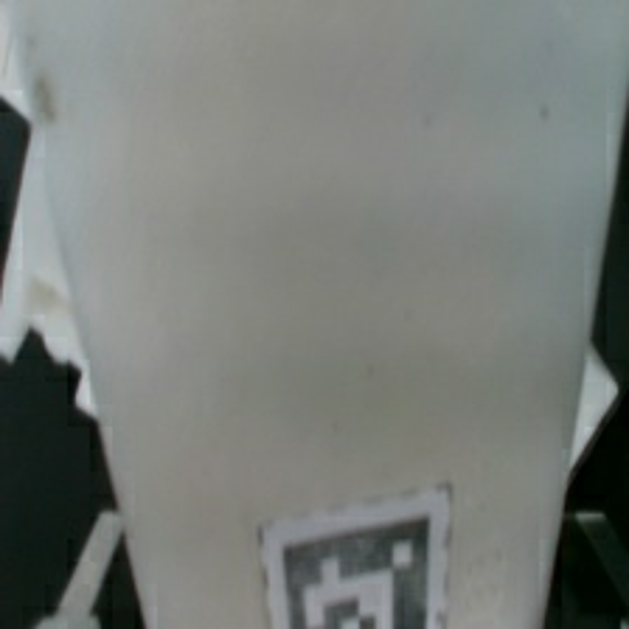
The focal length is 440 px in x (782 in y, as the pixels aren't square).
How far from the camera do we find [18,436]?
24.7 cm

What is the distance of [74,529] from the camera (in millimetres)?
268

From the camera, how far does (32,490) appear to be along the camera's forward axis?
0.846ft

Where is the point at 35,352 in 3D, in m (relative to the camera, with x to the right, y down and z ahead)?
(-0.149, 0.013, 0.234)

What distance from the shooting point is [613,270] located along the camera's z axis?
0.252 meters

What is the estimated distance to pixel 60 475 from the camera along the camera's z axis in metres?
0.257

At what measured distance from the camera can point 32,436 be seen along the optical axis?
0.248 m

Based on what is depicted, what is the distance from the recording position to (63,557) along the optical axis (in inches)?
10.72

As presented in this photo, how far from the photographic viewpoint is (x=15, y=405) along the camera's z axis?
241 millimetres

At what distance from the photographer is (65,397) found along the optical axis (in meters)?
0.243
